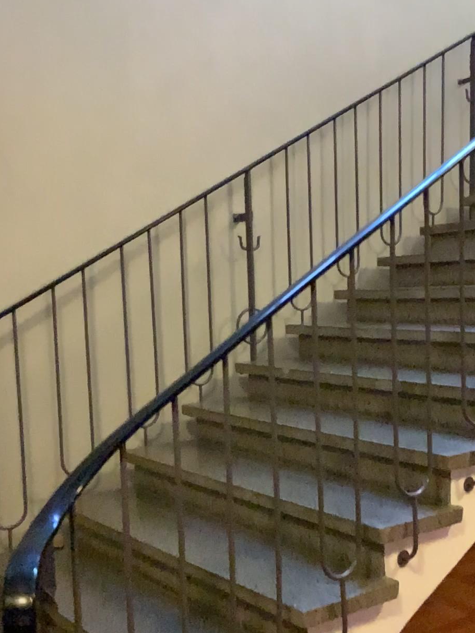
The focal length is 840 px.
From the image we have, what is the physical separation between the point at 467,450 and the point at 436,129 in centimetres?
272

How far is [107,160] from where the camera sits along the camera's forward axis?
3.78 metres

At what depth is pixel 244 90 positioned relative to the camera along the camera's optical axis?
13.7 feet

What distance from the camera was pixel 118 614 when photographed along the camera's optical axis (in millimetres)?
2482

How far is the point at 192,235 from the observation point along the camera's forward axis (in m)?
4.01

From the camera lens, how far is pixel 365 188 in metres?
4.59

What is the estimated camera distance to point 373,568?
2.35 metres

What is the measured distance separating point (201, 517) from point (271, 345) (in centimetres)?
132

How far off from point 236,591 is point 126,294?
1782 millimetres

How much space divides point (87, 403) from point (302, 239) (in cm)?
142

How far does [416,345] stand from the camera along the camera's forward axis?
3090 mm

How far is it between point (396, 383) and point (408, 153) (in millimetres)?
2158

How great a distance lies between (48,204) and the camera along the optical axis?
11.9 feet

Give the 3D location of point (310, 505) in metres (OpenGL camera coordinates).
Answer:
(0.25, -0.64, -2.78)

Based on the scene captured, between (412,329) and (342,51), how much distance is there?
6.50ft

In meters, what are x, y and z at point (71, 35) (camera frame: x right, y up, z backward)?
(-0.70, 1.18, -3.68)

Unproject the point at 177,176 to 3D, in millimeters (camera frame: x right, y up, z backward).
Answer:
(-276, 648, -3978)

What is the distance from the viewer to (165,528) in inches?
117
